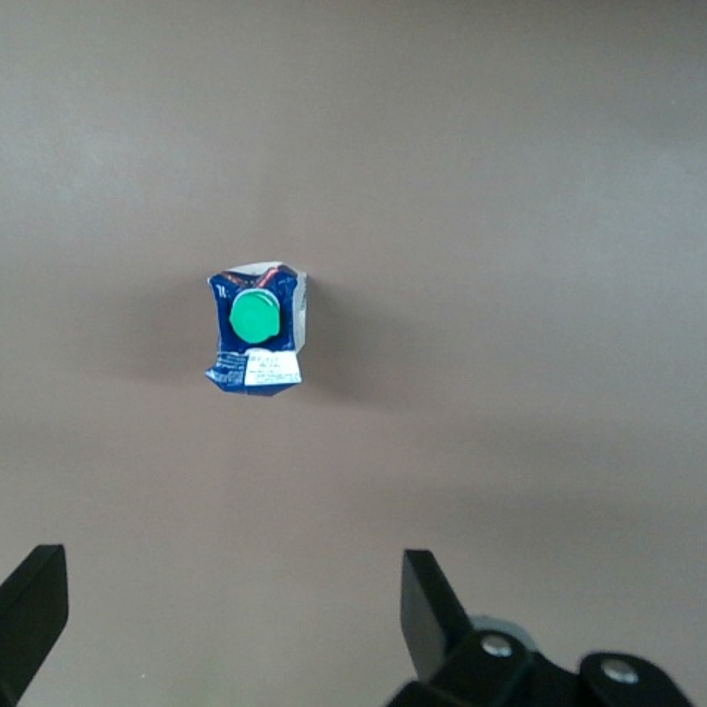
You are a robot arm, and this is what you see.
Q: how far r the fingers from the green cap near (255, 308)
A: 21.4 centimeters.
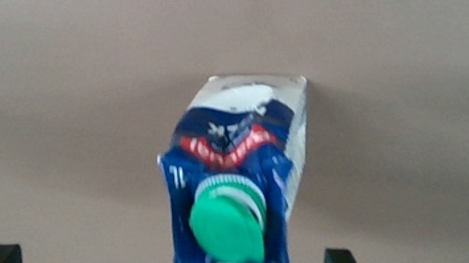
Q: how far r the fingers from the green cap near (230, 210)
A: 4.3 centimeters.
